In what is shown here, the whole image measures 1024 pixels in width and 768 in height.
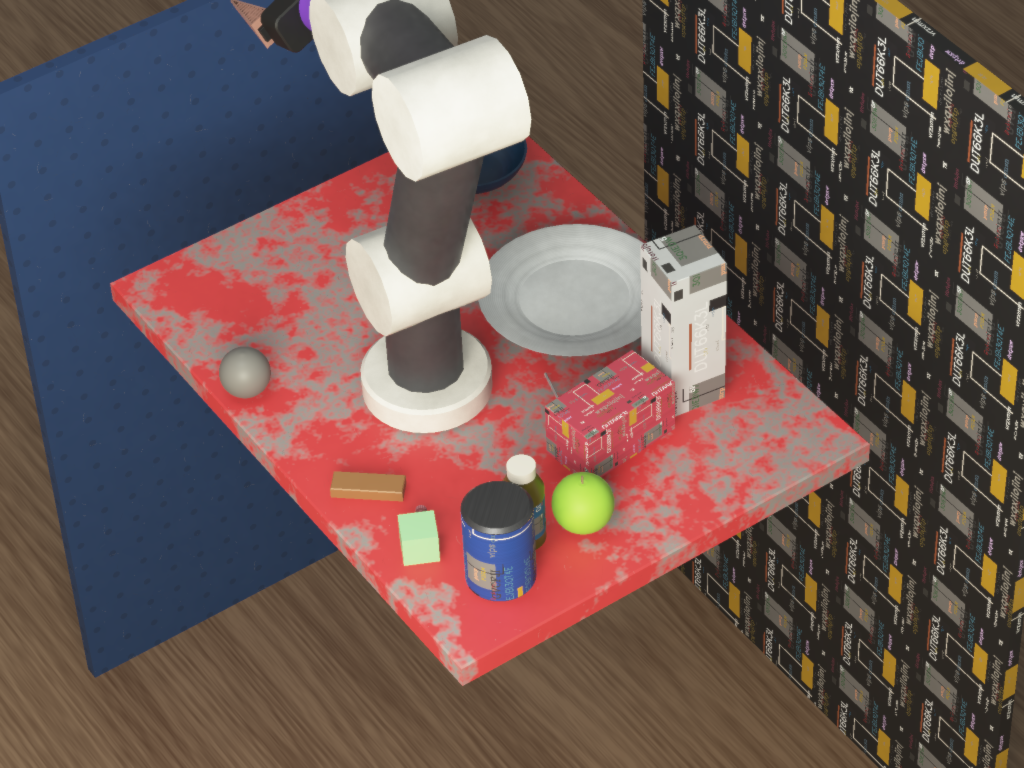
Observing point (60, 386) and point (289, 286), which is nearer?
point (289, 286)

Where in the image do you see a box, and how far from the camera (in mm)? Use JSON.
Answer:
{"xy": [610, 416], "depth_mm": 3404}

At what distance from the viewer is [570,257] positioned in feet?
12.077

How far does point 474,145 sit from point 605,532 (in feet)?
1.604

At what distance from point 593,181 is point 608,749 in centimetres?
116.3

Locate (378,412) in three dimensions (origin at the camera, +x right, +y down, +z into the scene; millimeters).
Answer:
(-144, 31, 3502)

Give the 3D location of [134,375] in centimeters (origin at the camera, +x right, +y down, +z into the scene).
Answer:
(-48.8, -1.1, 418.5)

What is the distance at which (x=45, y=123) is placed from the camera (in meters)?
3.842

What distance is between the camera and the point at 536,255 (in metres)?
3.679

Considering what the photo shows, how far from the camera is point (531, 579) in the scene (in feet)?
10.891

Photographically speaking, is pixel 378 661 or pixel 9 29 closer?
pixel 378 661

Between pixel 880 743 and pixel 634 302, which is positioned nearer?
pixel 634 302

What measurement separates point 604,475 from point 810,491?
22.1 cm

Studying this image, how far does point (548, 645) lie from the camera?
4506 millimetres

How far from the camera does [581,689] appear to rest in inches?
175.11

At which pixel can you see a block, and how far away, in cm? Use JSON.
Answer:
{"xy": [368, 486], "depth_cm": 342.4}

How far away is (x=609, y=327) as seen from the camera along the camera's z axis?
11.802 feet

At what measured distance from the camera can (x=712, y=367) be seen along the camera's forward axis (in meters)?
3.477

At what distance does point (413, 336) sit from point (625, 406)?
0.237 metres
